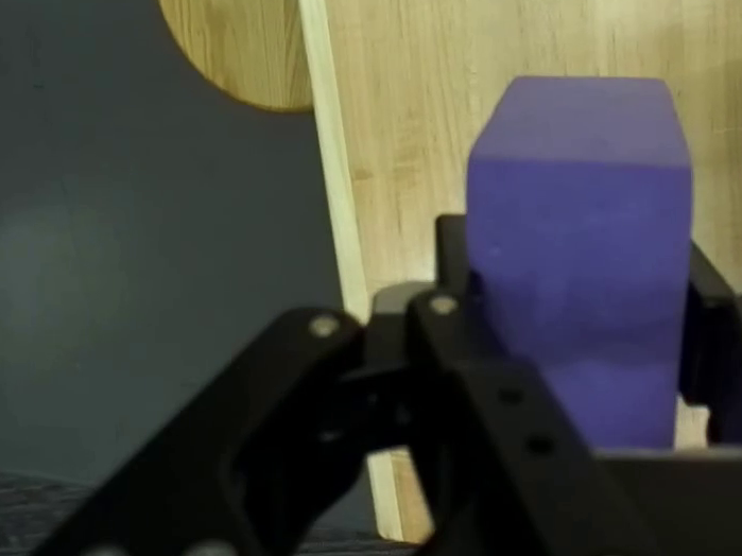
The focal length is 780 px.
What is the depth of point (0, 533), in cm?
244.8
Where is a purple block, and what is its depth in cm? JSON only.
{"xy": [581, 167], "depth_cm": 13.5}
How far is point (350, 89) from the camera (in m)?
0.502
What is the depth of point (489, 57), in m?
0.464
